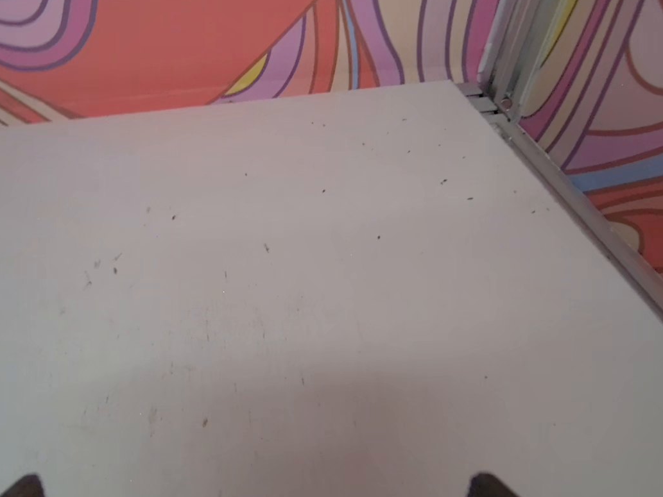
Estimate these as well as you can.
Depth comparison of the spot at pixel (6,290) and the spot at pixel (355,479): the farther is the spot at pixel (6,290).
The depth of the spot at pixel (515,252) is 12 inches.
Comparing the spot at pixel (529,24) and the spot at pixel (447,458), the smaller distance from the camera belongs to the spot at pixel (447,458).
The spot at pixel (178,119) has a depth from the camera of 15 inches.
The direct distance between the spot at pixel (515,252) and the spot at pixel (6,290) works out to 13 inches.
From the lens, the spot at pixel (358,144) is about 15 inches away.
